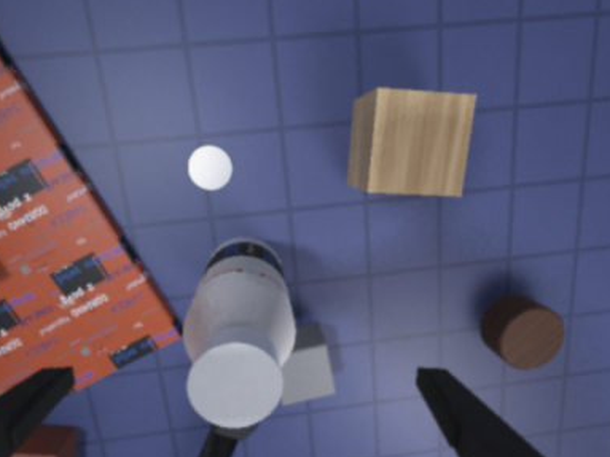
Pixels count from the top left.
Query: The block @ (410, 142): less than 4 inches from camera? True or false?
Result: False
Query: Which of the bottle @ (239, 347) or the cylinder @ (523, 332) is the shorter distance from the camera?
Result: The bottle
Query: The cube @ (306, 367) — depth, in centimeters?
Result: 23.2 centimeters
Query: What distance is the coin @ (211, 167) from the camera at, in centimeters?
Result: 23.7 centimeters
